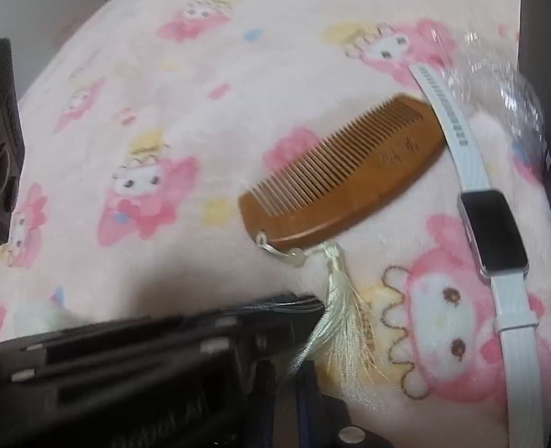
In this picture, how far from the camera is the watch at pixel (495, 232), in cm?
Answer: around 11.1 cm
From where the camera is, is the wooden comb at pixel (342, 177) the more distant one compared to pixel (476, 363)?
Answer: yes
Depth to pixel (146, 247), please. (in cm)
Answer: around 16.7 cm
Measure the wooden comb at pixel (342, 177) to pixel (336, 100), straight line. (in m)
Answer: around 0.055 m
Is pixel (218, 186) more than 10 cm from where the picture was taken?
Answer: yes
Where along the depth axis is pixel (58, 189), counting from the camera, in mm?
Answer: around 237 mm
